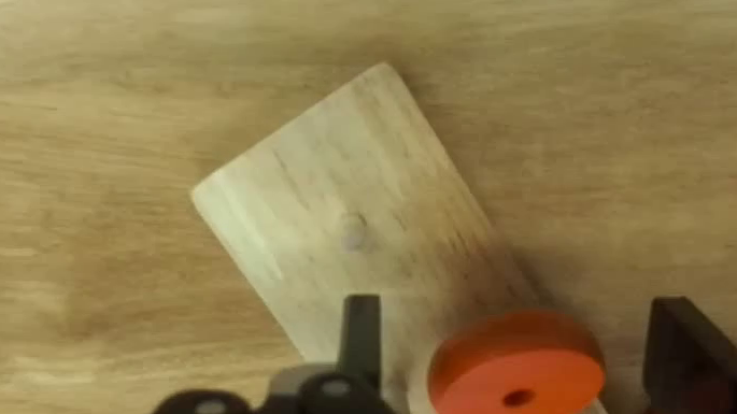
> Between point (493, 337) and point (604, 39), which is nearer the lens?
Point (493, 337)
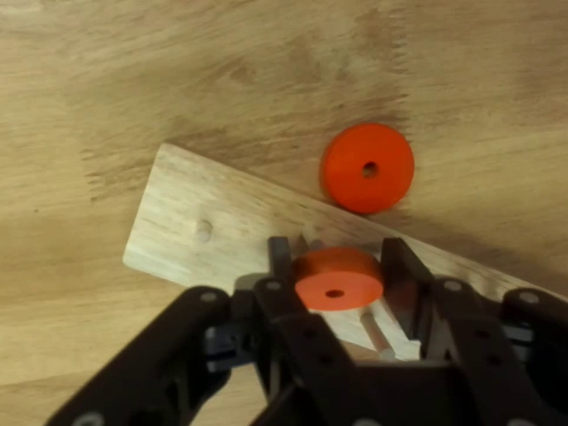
> Between the wooden stand at pixel (183, 206) and point (491, 293), which is nearer the lens?
The wooden stand at pixel (183, 206)
